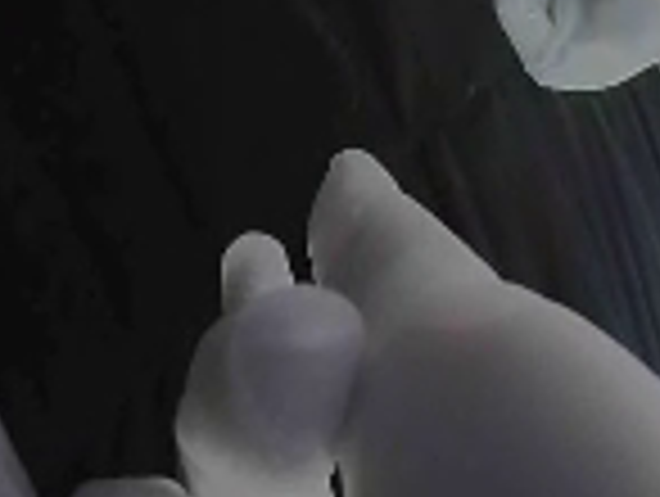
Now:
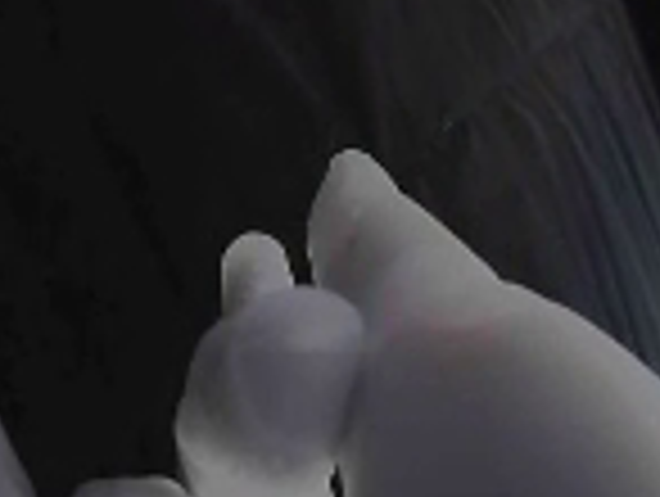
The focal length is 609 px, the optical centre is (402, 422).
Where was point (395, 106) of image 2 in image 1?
[419, 70]
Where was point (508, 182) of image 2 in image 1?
[530, 152]
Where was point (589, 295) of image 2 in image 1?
[608, 270]
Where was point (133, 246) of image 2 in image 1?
[158, 189]
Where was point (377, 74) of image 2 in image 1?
[402, 36]
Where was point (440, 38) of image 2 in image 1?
[466, 5]
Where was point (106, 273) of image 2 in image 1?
[130, 214]
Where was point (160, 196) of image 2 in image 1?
[186, 142]
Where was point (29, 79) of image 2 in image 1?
[58, 21]
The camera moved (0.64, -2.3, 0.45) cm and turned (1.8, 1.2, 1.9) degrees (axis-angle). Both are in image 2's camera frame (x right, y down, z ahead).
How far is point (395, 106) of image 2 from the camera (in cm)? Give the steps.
In image 1: (419, 70)
Lens distortion: too large to triangulate
Depth ≈ 105.7 cm
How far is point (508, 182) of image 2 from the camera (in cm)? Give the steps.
In image 1: (530, 152)
Lens distortion: too large to triangulate
Depth ≈ 131.8 cm
